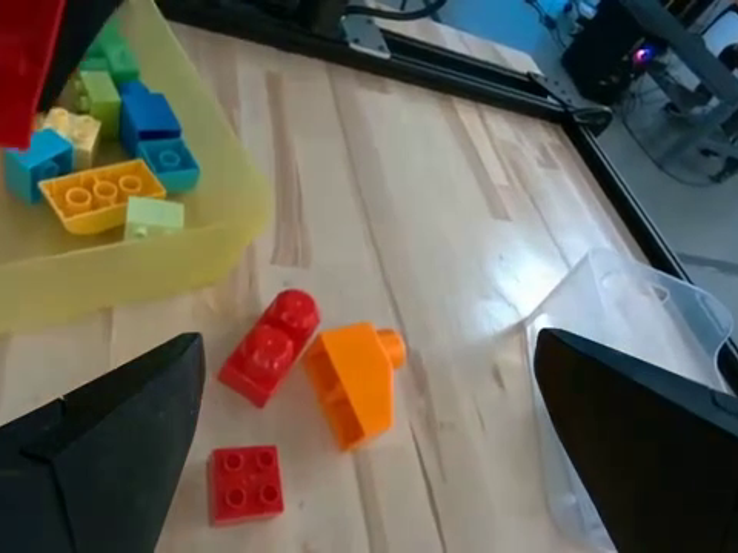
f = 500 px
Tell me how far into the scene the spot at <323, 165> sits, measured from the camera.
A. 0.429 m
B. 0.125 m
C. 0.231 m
A.
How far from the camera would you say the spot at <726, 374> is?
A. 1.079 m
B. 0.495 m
B.
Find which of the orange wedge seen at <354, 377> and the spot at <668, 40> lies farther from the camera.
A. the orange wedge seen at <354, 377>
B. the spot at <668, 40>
B.
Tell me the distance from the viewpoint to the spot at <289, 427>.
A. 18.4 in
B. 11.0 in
B.
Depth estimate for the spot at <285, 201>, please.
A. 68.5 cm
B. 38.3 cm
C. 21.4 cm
B.
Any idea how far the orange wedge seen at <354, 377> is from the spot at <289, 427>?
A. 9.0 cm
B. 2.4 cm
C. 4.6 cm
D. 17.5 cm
C.
